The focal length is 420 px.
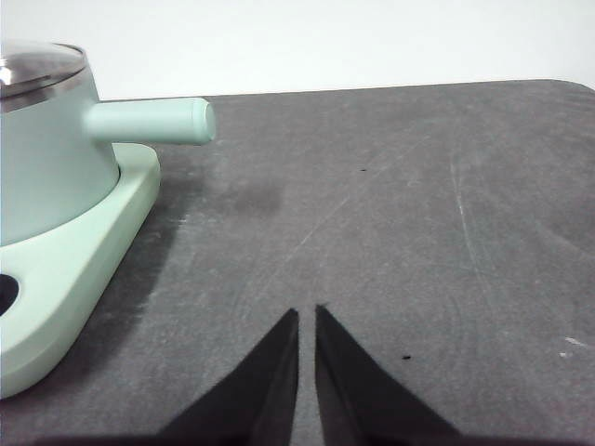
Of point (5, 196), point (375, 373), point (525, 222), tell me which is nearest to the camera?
point (375, 373)

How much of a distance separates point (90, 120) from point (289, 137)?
0.940 ft

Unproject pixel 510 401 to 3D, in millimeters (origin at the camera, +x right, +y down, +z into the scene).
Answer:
(109, 96, 224)

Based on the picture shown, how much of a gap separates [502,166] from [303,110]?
294 mm

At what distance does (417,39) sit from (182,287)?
21.61 inches

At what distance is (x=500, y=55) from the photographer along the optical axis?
0.670m

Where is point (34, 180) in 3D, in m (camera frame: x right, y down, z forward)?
(-0.166, -0.025, 0.259)

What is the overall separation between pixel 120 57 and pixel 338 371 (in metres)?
0.708

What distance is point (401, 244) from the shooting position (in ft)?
1.113

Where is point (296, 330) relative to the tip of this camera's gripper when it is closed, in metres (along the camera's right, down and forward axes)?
(-0.003, 0.000, -0.011)

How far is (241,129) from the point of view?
56.4 centimetres

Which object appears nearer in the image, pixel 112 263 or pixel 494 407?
pixel 494 407

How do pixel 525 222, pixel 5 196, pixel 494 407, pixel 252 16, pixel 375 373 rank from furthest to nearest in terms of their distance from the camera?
1. pixel 252 16
2. pixel 525 222
3. pixel 5 196
4. pixel 494 407
5. pixel 375 373

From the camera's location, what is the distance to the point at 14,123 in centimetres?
24.0

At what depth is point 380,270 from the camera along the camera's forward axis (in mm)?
314

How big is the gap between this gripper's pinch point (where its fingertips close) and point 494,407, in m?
0.155

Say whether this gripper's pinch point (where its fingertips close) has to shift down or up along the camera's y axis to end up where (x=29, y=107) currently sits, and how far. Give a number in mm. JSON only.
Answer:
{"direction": "up", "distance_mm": 96}

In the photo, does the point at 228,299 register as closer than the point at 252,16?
Yes

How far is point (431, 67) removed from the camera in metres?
0.678

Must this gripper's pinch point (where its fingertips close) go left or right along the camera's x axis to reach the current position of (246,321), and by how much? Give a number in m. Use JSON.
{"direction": "left", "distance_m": 0.039}

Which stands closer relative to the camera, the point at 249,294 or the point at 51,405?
the point at 51,405

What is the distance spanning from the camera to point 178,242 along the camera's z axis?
1.161ft

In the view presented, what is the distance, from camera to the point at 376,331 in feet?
0.873

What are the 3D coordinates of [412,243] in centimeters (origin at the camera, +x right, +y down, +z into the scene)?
(8.7, 1.8, 34.0)

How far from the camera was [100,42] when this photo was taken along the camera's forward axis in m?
0.647

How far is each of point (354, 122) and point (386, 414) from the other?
532 millimetres

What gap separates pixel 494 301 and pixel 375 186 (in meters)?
0.173
